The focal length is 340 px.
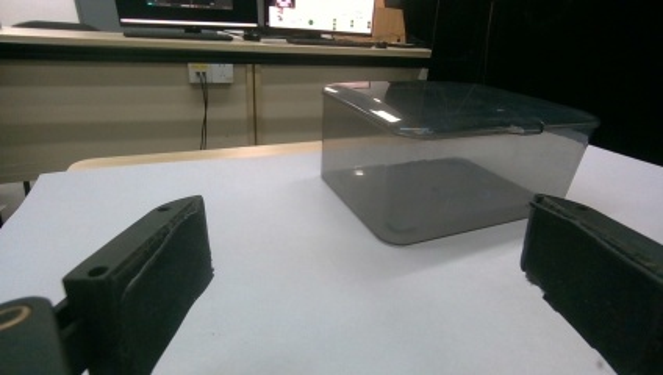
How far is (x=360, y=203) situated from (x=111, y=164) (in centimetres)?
35.1

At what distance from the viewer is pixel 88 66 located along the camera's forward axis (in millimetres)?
1184

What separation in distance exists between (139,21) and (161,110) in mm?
490

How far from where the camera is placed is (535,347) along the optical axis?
20.1 cm

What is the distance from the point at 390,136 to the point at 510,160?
11.4 cm

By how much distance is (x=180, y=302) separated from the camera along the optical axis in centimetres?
7.6

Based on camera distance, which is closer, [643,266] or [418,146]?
[643,266]

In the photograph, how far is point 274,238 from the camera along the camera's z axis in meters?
0.284

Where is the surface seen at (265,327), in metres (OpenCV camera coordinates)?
(-0.040, 0.083, 0.202)

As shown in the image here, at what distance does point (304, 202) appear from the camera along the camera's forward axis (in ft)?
1.121

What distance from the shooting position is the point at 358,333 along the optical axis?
0.203m

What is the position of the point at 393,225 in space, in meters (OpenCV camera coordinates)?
(0.049, 0.031, 0.276)

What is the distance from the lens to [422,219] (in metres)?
0.277

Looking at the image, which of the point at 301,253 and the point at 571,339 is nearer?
the point at 571,339

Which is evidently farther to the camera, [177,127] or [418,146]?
[177,127]

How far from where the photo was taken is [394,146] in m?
0.252

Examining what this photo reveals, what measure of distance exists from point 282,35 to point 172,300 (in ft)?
6.093

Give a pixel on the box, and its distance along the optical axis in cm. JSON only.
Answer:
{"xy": [449, 157], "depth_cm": 25.8}
